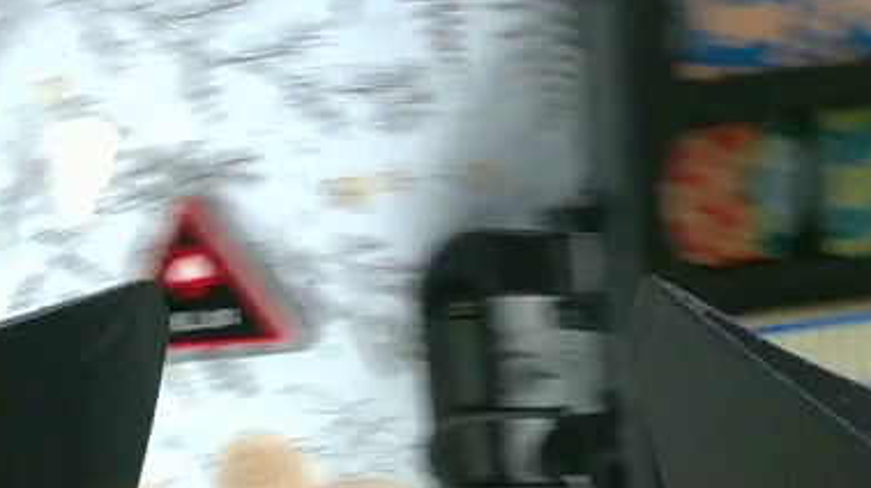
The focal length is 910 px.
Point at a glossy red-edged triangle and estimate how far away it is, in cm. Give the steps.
Pixel: (231, 309)
Edges: (222, 213), (231, 353)
Apparent size = sqrt((231 - 222)^2 + (353 - 213)^2) = 140 px
Real size: about 4.5 cm
Distance = focal length * real size / apparent size = 910 * 4.5 / 140 = 29.2 cm
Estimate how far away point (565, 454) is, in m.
0.269
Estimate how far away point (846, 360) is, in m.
0.237
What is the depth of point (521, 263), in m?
0.258
